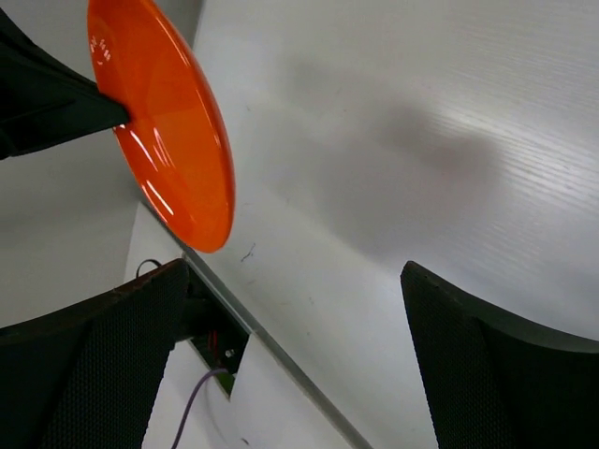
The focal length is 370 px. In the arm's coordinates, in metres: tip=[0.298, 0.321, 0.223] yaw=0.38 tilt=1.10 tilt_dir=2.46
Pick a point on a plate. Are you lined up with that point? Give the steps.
Plate: at (168, 122)
Spot straight below the gripper: (478, 250)
Offset right in the picture ≈ -0.117 m
Offset up in the picture ≈ 0.084 m
Picture right, in the arm's axes = (cos(yaw), sin(yaw)) = (cos(0.38), sin(0.38)) = (0.929, 0.371)
Picture up, in the arm's axes = (-sin(yaw), cos(yaw)) = (-0.371, 0.929)
Move = offset right * picture right + offset up * picture up = -0.117 * (0.929, 0.371) + 0.084 * (-0.371, 0.929) = (-0.140, 0.035) m
Target = tip + move = (0.298, 0.321) + (-0.140, 0.035) = (0.158, 0.356) m
Length of the move = sqrt((-0.140)^2 + 0.035^2) = 0.144 m
Lined up (within 0.02 m)? 0.144 >= 0.02, so no
